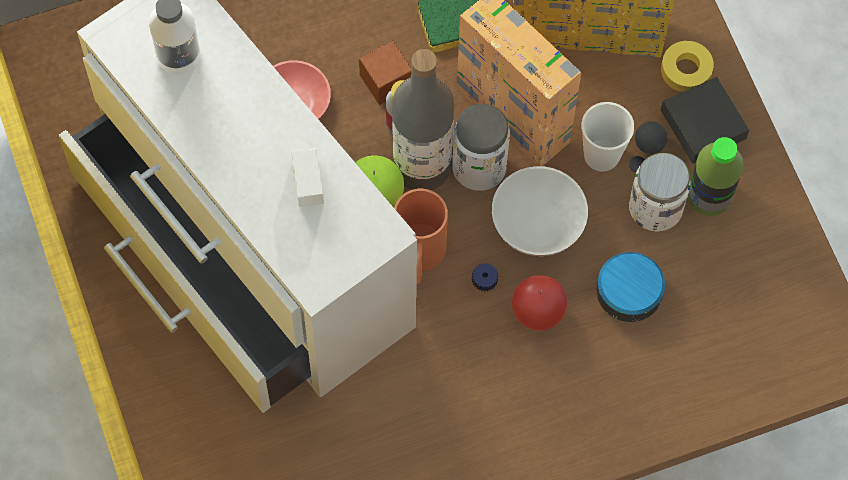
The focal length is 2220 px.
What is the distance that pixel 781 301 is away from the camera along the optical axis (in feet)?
9.282

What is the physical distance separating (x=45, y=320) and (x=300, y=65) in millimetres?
767

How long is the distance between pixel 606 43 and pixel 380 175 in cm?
36.7

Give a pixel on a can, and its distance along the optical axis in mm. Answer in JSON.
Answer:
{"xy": [630, 286], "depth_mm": 2798}

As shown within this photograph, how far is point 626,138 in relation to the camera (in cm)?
285.1

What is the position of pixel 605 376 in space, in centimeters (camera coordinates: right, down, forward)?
(22.8, 17.2, 278.9)

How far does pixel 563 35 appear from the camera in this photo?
2927 mm

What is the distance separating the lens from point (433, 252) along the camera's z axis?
9.163 feet

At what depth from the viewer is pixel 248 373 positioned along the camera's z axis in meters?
2.651

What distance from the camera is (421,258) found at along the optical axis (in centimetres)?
275.0

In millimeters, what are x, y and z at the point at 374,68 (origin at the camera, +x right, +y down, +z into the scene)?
(-65, -224, 2892)

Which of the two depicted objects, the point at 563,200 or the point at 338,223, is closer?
the point at 338,223

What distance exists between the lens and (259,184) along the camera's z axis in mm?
2566

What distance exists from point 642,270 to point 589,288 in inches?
2.93

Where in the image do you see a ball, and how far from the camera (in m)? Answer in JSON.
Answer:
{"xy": [651, 137], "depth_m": 2.870}

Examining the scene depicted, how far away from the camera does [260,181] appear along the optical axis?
8.424 ft

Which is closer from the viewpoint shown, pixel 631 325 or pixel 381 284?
pixel 381 284

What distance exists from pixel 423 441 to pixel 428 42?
552mm

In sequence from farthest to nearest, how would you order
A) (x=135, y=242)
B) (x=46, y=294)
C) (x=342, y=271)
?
(x=46, y=294), (x=135, y=242), (x=342, y=271)
